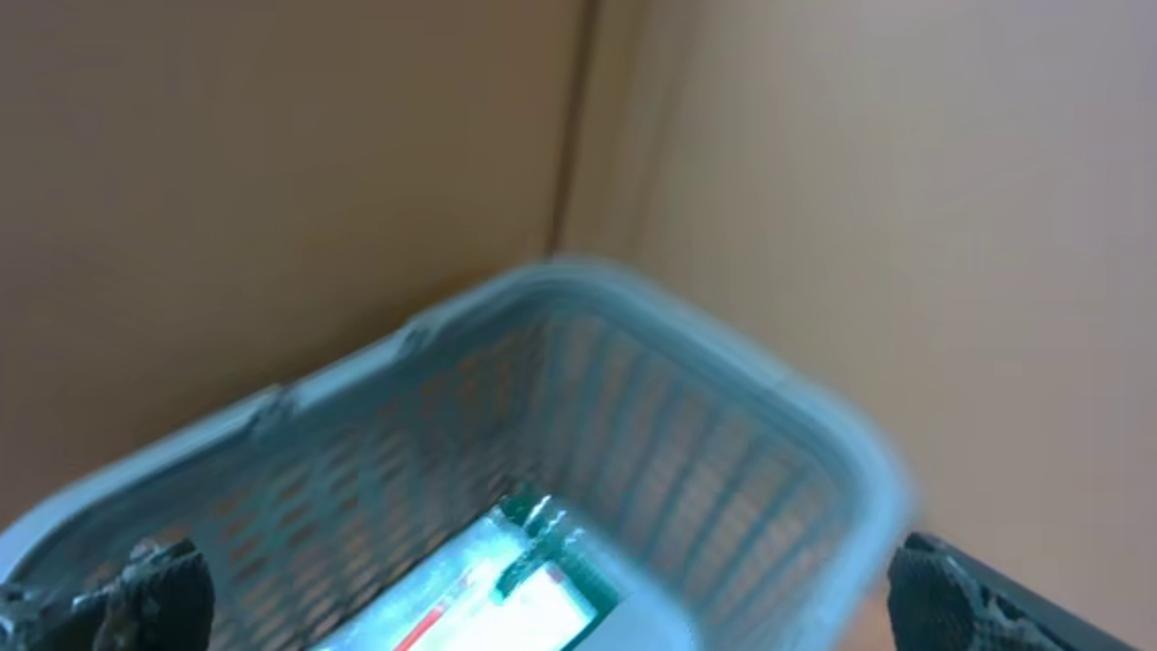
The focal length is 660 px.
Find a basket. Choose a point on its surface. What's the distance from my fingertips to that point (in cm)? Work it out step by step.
Where the fingertips would meet: pixel (547, 573), depth ≈ 9.5 cm
Basket: pixel (564, 385), depth ≈ 54.8 cm
Forward = object depth - fingertip depth = 54.8 - 9.5 = 45.3 cm
Right of the fingertips ≈ 0.9 cm
Down from the fingertips ≈ 0.4 cm
Straight-line distance = √(forward² + right² + down²) = √(45.3² + 0.9² + 0.4²) = 45.3 cm
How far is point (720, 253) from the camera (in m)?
0.63
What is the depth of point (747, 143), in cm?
55.8
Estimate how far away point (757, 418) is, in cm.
44.5
